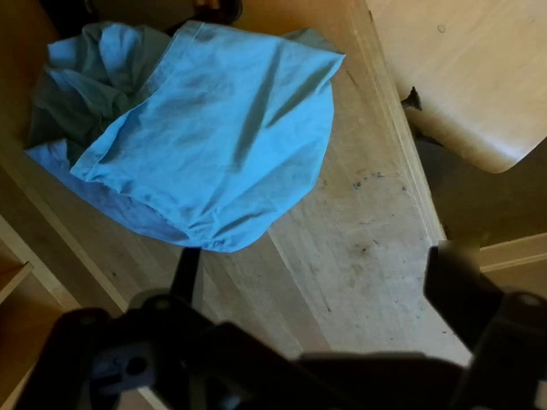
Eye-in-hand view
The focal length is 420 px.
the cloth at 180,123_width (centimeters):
32.0
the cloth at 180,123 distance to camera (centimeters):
37.1
